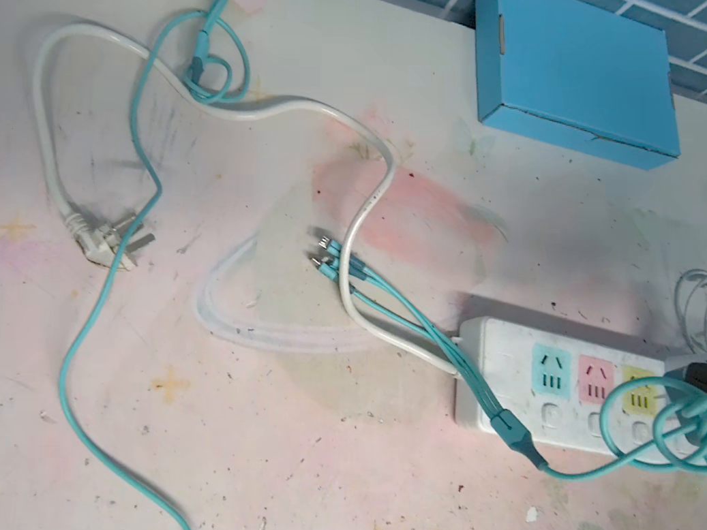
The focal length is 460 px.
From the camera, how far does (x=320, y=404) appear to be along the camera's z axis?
1.025ft

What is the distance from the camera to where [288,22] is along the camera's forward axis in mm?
375

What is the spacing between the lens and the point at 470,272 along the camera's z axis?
0.389 meters

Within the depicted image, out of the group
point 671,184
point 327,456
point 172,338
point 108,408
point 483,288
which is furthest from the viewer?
point 671,184

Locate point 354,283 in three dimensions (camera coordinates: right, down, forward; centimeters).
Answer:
(-0.2, 1.4, 34.5)

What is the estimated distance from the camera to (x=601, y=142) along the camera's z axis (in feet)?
1.497

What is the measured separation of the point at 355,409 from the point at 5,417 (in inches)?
8.61

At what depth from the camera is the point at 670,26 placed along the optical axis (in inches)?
20.08

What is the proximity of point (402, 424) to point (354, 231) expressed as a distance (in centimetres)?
13.3

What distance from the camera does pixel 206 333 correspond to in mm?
291

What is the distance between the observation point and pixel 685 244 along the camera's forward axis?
1.654ft

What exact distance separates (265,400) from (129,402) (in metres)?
0.086

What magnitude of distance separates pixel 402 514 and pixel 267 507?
97mm

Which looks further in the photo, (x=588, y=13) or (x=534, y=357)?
(x=588, y=13)

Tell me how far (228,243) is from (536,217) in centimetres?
27.4

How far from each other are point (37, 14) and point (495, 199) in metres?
0.376

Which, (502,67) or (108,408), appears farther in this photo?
(502,67)

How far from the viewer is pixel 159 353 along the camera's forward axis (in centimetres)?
27.7

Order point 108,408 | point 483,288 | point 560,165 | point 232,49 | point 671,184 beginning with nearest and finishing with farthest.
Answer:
point 108,408 → point 232,49 → point 483,288 → point 560,165 → point 671,184

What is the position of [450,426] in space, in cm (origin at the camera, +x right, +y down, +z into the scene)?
(6.8, 11.4, 35.0)

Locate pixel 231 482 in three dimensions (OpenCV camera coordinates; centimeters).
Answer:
(-7.8, 12.9, 27.7)

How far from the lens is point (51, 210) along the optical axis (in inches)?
10.62

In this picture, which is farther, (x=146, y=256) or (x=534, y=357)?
(x=534, y=357)
